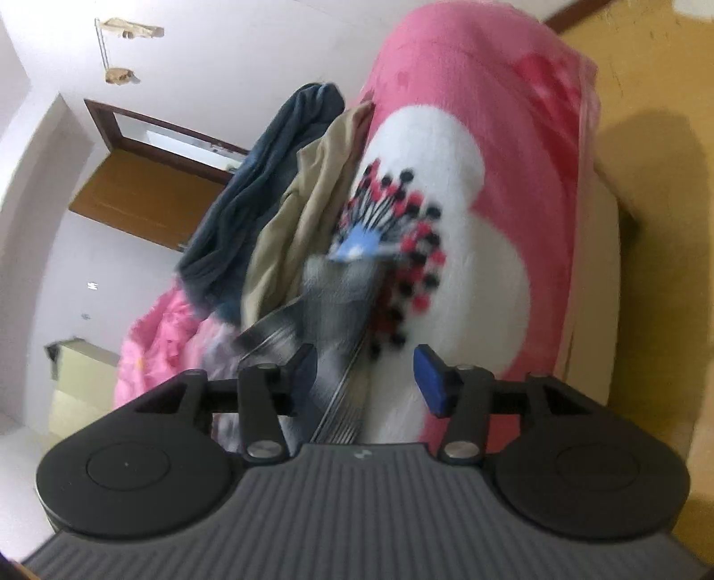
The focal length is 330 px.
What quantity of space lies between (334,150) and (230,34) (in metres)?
1.262

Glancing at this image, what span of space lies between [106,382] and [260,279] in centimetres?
250.5

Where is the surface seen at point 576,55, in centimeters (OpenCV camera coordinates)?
(20.7, -21.6, 21.8)

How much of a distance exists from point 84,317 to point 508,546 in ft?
10.369

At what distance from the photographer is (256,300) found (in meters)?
0.233

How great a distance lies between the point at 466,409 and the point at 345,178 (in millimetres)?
220

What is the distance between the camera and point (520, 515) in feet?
0.126

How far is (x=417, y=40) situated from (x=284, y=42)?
1130 millimetres

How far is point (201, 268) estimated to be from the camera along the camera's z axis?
24.6cm

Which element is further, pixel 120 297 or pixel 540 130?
pixel 120 297

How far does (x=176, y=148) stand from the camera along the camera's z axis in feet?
7.940

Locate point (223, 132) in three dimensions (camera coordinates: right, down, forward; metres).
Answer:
(-0.862, -0.904, 1.801)

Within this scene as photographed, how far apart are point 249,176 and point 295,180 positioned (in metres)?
0.039

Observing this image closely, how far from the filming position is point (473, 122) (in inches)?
7.65

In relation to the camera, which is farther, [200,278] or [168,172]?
[168,172]

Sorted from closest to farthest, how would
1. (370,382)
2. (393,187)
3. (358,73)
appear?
(370,382) → (393,187) → (358,73)

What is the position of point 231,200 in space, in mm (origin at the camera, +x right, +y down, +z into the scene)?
(-108, -65, 255)

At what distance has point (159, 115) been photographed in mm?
1662

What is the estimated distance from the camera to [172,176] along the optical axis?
2.446 metres

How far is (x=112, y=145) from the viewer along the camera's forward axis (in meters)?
2.095

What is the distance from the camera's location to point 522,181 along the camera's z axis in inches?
7.45

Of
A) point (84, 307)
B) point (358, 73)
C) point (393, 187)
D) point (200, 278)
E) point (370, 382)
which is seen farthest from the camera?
point (84, 307)

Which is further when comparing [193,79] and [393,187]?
[193,79]
